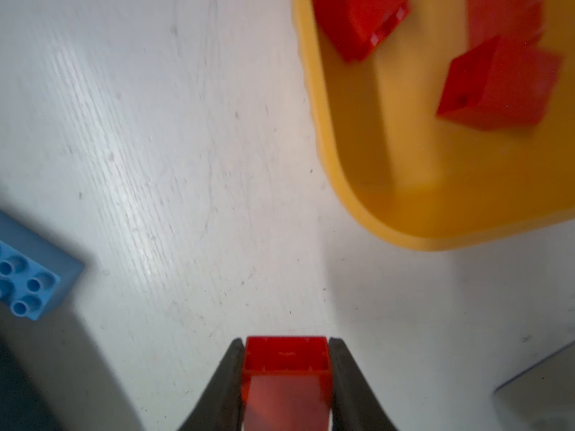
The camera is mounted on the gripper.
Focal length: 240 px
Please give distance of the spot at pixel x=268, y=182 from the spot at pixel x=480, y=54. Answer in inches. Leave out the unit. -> 5.1
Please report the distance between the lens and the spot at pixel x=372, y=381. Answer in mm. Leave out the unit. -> 192
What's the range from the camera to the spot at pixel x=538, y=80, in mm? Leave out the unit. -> 124
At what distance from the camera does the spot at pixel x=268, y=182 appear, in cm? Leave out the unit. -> 15.5
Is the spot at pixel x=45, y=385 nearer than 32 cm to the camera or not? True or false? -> True
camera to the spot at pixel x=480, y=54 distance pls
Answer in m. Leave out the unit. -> 0.127
